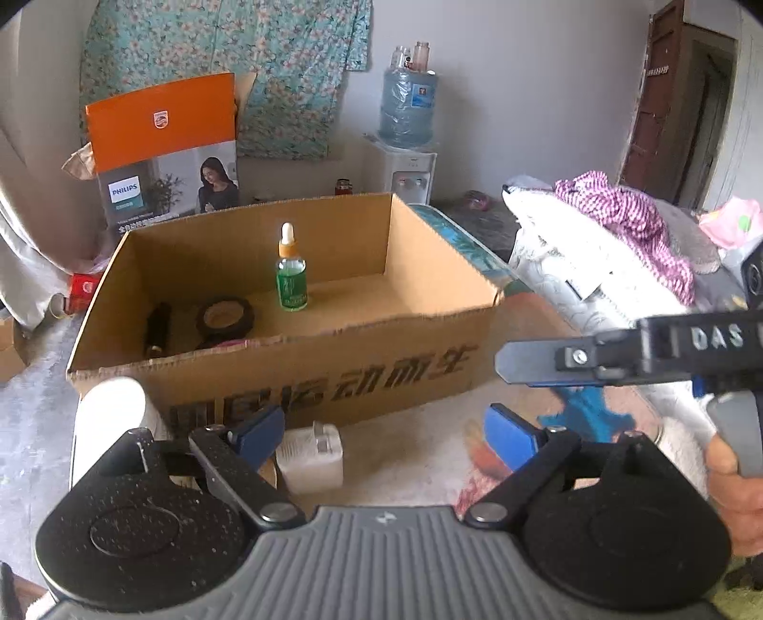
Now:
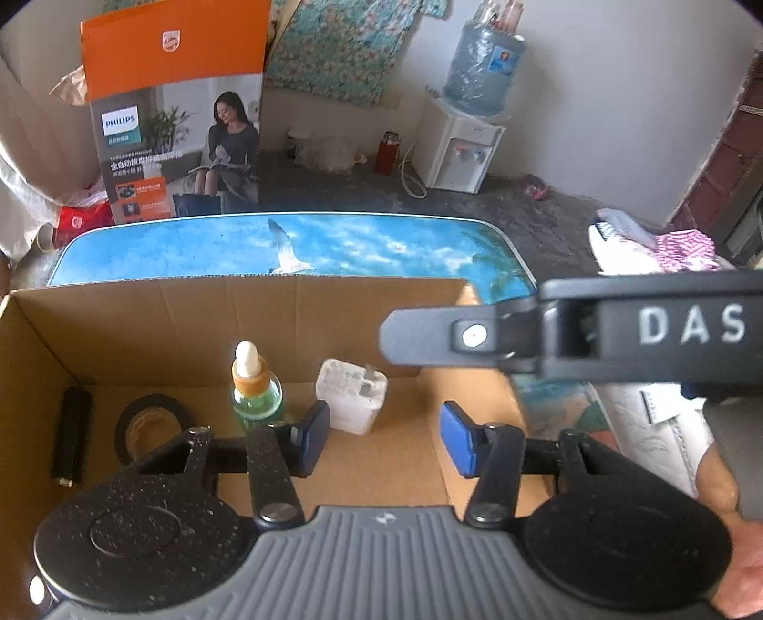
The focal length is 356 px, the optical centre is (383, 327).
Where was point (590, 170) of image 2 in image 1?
[523, 173]
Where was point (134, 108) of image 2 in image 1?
[135, 178]
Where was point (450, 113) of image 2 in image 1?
[387, 151]
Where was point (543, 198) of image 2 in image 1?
[487, 208]
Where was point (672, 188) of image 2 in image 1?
[605, 169]
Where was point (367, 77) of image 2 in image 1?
[313, 135]
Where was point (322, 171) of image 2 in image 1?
hidden
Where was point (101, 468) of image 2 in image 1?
[181, 346]
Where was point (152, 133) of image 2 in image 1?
[152, 198]
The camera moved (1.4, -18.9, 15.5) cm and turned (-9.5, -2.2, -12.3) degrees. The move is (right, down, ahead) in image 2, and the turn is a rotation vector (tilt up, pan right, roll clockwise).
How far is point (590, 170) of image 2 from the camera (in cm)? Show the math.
Same point in image 1: (523, 173)
Lens distortion: too large to triangulate
Estimated depth ~ 170.7 cm
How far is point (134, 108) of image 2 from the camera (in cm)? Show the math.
Same point in image 1: (135, 178)
Lens distortion: too large to triangulate
Estimated depth ~ 56.4 cm
